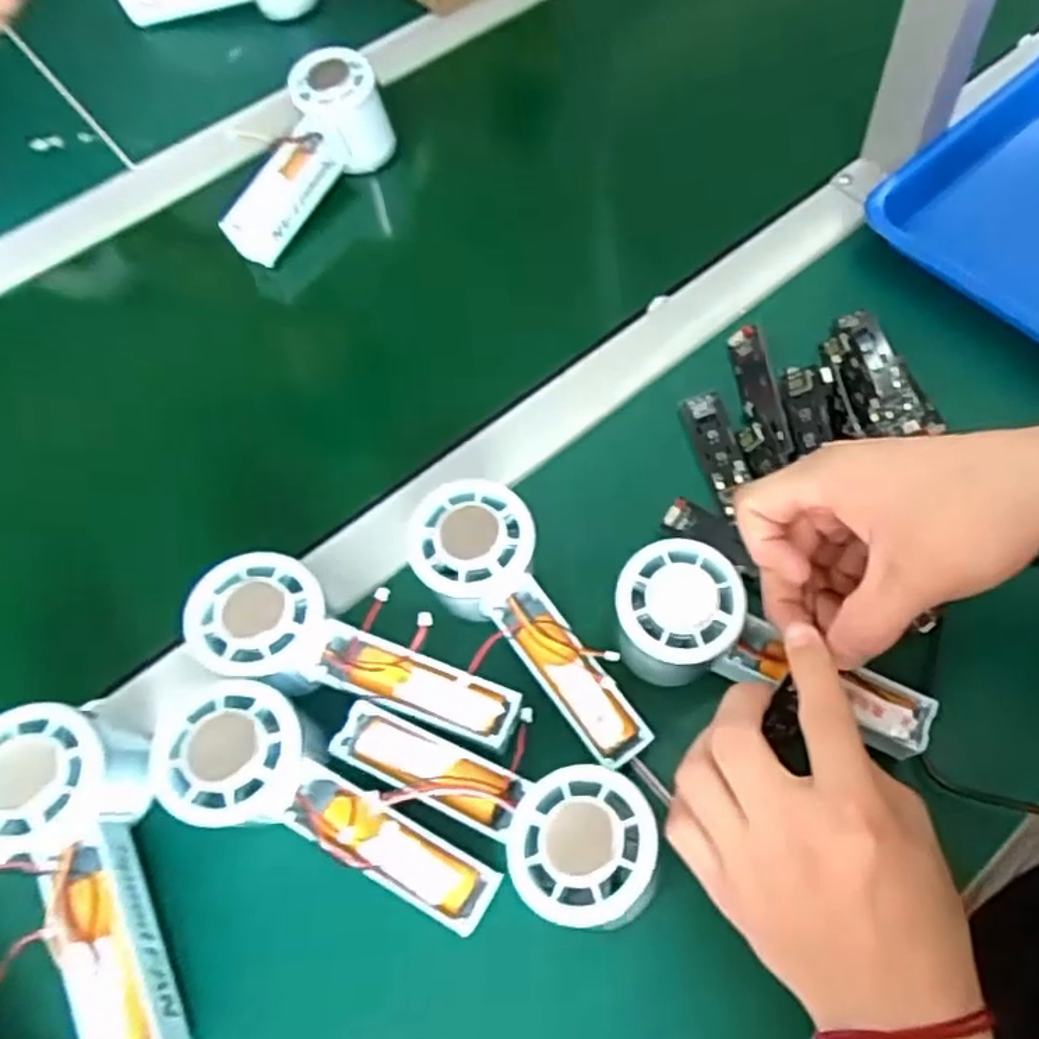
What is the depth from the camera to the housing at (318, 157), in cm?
54.6
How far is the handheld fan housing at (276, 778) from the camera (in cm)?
34.5
